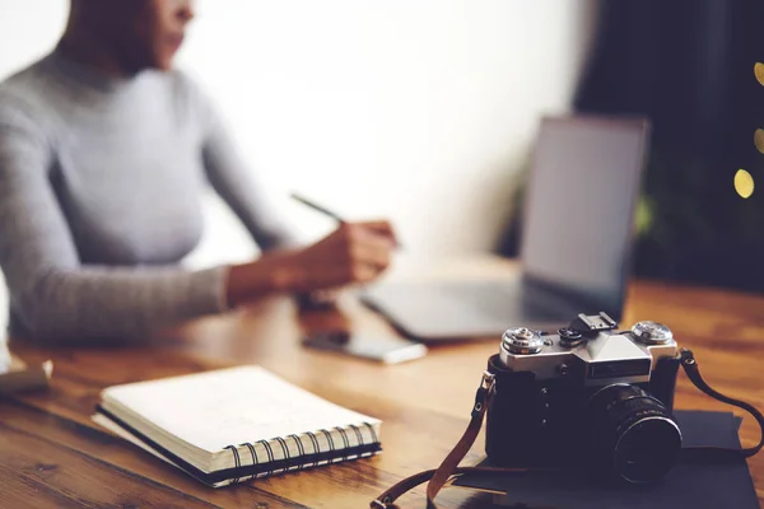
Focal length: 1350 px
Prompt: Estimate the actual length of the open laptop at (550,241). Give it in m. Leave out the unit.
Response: 0.31

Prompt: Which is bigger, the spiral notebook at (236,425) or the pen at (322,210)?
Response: spiral notebook

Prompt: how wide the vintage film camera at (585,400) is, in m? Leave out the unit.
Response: 0.13

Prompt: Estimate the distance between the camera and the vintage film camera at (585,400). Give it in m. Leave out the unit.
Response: 0.95

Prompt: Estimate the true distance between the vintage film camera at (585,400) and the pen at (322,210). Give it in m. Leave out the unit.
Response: 0.42

